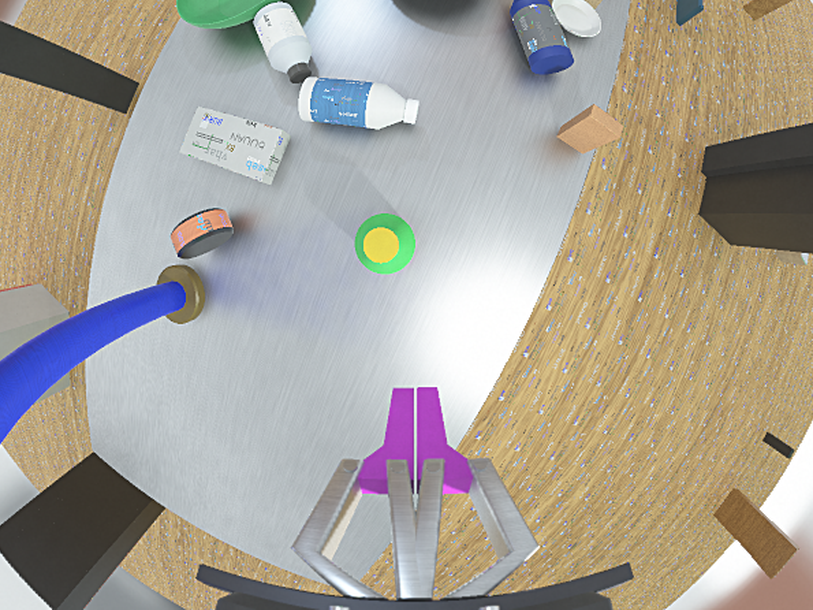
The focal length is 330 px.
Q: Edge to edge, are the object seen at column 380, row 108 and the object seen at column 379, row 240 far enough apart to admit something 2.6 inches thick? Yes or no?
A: Yes
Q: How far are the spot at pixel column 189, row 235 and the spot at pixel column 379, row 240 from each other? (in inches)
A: 9.6 inches
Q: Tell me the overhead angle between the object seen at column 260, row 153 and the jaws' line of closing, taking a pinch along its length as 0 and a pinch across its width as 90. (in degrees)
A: 24°
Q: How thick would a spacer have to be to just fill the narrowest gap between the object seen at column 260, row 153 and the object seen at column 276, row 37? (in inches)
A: 2.6 inches
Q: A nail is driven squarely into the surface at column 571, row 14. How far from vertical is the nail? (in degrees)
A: 1°
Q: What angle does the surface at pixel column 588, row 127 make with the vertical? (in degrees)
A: 0°
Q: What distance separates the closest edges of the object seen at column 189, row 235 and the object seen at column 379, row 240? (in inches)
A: 6.9 inches
